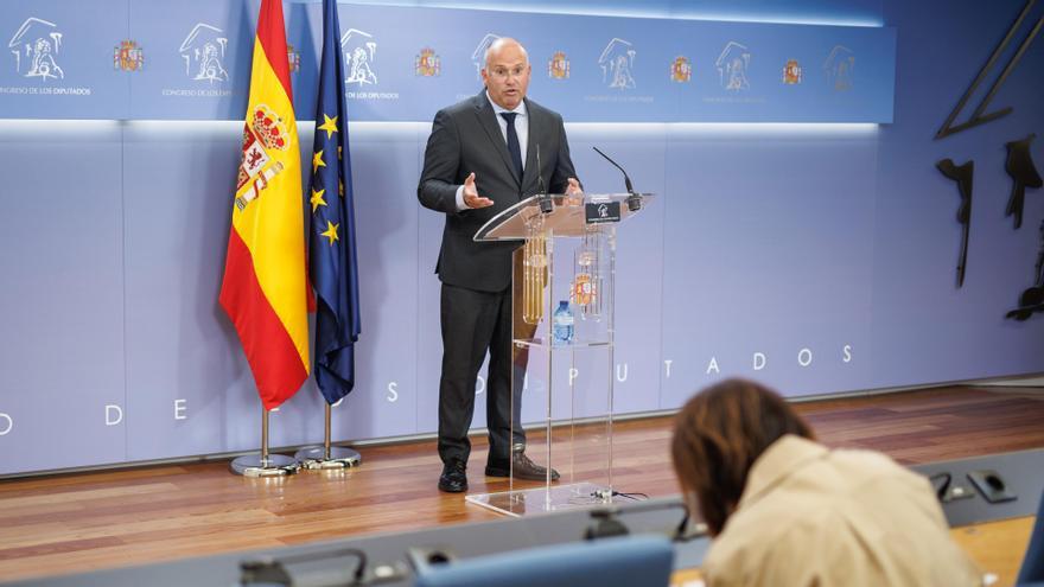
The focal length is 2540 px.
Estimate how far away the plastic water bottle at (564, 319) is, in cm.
986.8
